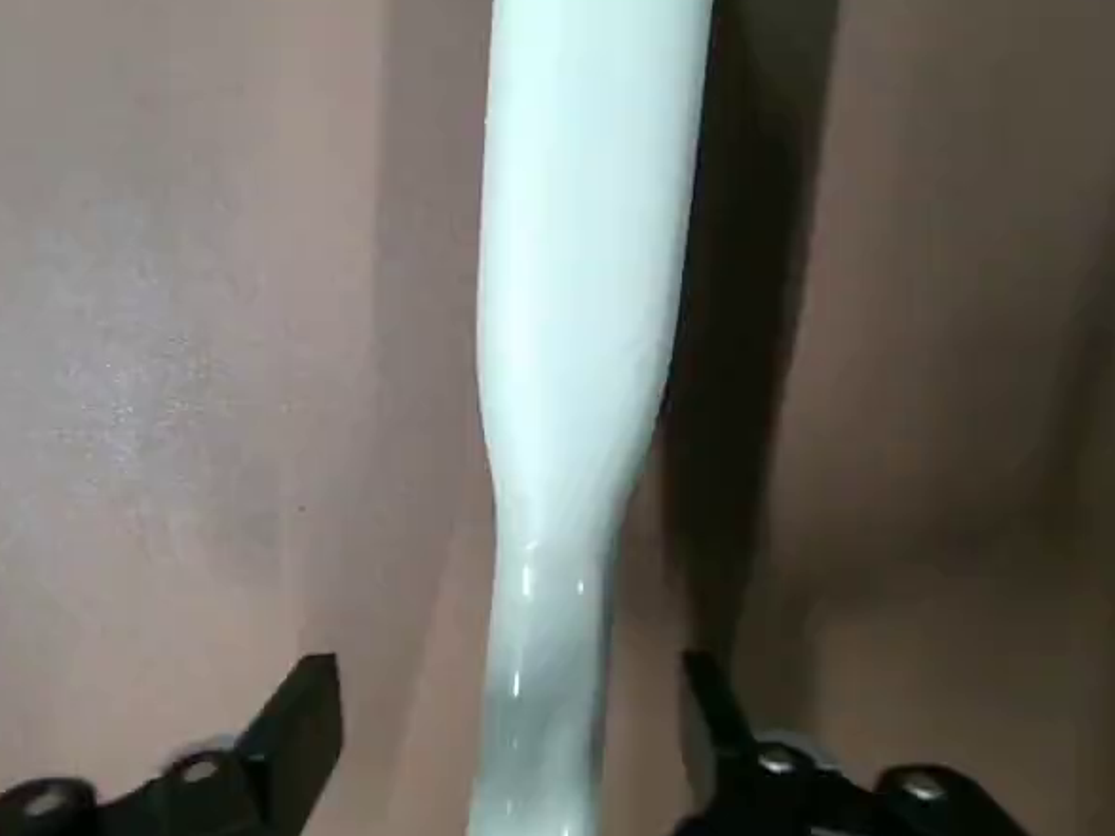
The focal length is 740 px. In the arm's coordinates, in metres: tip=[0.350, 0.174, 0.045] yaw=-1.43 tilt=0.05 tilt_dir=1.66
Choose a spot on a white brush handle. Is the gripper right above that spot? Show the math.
White brush handle: at (601, 37)
Spot straight below the gripper: (514, 673)
Error right in the picture ~ 0.019 m
Error up in the picture ~ 0.120 m
Picture right, in the arm's axes = (cos(yaw), sin(yaw)) = (cos(-1.43), sin(-1.43)) = (0.140, -0.990)
Picture up, in the arm's axes = (-sin(yaw), cos(yaw)) = (0.990, 0.140)
Move = error right * picture right + error up * picture up = 0.019 * (0.140, -0.990) + 0.120 * (0.990, 0.140) = (0.121, -0.002) m
Goal = tip + move = (0.350, 0.174) + (0.121, -0.002) = (0.471, 0.172) m
Distance to move = sqrt(0.121**2 + (-0.002)**2) = 0.121 m
Lined up (within 0.02 m)? 0.121 >= 0.02, so no
